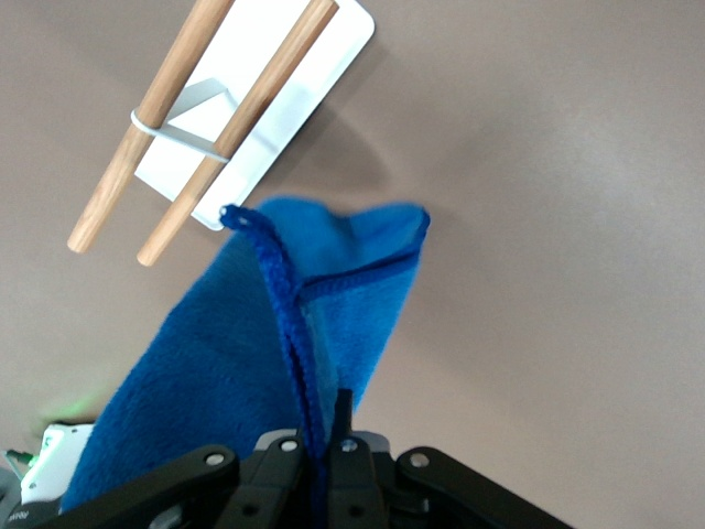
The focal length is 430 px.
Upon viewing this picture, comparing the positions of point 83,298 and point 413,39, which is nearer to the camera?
point 413,39

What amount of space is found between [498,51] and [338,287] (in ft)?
0.808

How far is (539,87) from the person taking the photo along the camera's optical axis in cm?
34.5

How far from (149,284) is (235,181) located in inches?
6.79

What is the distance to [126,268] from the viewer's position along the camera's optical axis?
465 mm

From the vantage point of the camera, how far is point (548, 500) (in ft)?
2.050

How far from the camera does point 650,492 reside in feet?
1.961

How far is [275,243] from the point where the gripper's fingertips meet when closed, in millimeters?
82

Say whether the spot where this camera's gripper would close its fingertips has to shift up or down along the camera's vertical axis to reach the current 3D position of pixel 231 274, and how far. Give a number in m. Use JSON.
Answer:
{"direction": "up", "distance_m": 0.059}

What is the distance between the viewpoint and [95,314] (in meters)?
0.502

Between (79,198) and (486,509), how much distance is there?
46.9cm

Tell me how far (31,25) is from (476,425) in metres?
0.618

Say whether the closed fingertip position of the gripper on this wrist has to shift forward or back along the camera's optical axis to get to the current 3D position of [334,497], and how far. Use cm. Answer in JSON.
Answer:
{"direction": "back", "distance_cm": 7.4}

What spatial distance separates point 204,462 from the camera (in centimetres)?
10.9

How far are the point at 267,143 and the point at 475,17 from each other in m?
0.197

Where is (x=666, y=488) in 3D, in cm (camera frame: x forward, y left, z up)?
(59.1, -43.3, -30.6)

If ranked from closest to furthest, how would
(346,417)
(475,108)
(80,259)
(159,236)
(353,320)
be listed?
(346,417) < (353,320) < (159,236) < (475,108) < (80,259)

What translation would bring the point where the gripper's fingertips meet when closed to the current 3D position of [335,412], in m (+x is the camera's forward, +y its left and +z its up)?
(-0.023, -0.004, 0.015)

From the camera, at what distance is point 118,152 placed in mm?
262

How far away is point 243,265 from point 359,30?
0.702 feet

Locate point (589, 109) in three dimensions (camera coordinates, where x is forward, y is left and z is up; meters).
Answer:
(0.350, -0.194, 0.132)

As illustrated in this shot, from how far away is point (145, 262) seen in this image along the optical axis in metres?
0.335

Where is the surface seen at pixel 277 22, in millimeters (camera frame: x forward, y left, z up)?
(331, 62, 192)

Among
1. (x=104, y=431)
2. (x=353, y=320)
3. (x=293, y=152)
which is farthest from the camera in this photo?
(x=293, y=152)

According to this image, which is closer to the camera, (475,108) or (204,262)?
(475,108)

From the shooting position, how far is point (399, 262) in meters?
0.282

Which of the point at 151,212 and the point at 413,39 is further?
the point at 151,212
